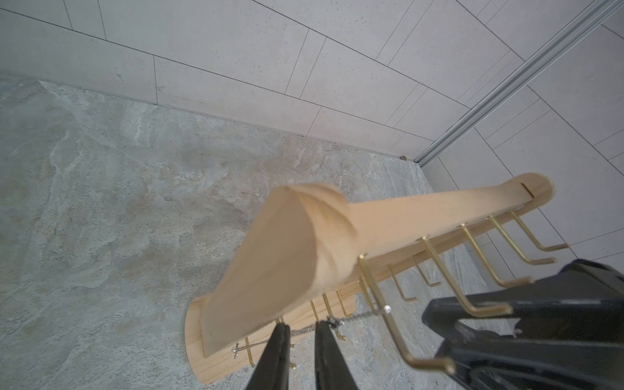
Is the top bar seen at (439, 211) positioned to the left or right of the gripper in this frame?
right

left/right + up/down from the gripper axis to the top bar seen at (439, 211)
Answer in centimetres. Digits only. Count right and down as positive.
(6.0, -4.2)

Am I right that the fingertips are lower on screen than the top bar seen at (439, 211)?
yes

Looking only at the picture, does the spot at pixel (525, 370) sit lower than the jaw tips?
yes

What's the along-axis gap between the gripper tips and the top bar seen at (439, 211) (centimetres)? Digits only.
2.2

